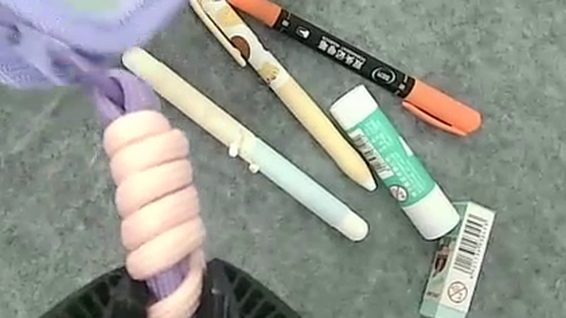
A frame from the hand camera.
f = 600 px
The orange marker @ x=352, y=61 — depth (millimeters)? roughly 291 millimeters
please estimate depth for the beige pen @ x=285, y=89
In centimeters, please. roughly 28 centimeters
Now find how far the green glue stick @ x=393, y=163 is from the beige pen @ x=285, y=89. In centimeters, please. roughly 6 centimeters
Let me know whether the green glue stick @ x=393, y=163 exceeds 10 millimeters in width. yes
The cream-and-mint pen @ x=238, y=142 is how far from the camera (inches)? roughly 11 inches
